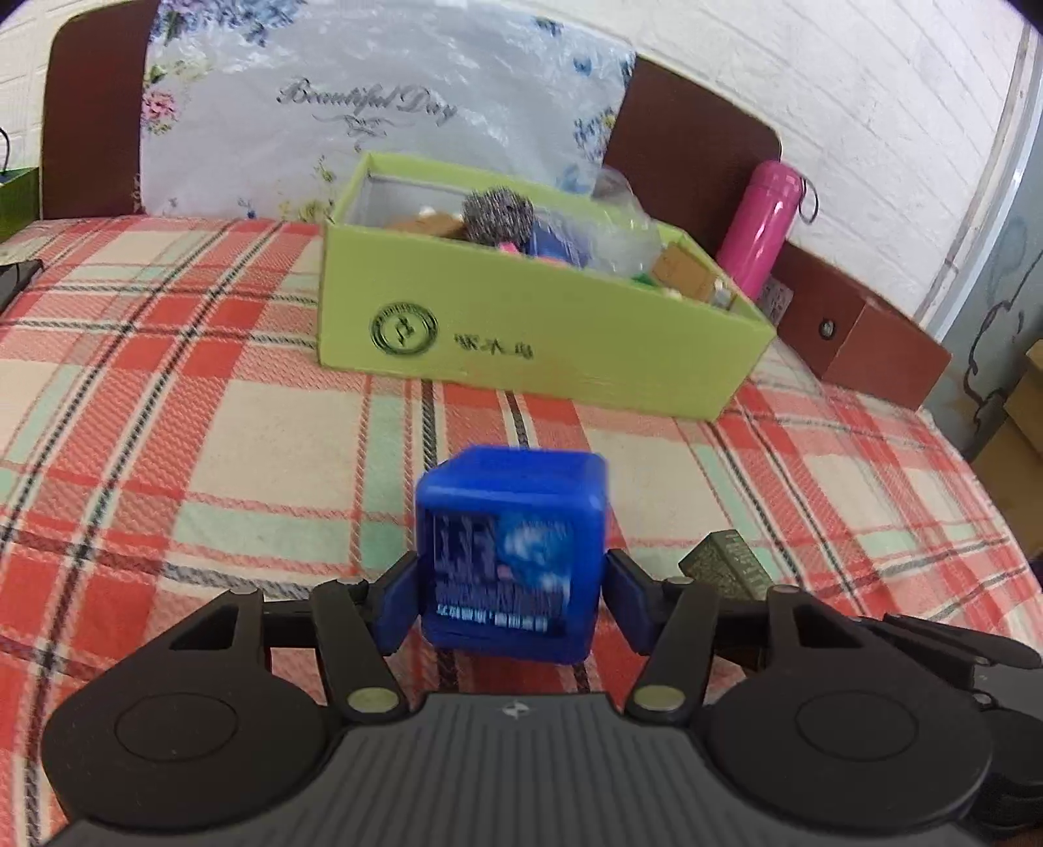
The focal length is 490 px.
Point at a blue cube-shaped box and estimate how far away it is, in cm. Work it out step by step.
Location: (512, 554)
Opposite edges: (417, 549), (603, 559)
Size in pixels = sqrt((603 - 417)**2 + (559 - 549)**2) = 186 px
Actual size ~ 5.0 cm
Distance from the camera = focal length * actual size / size in pixels = 490 * 5.0 / 186 = 13.2 cm
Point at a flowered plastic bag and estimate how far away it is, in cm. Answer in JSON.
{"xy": [366, 111], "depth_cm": 36.1}
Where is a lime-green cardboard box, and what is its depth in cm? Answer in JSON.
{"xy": [522, 339], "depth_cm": 26.4}
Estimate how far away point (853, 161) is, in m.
0.46
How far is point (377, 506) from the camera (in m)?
0.20
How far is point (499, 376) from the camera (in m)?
0.28
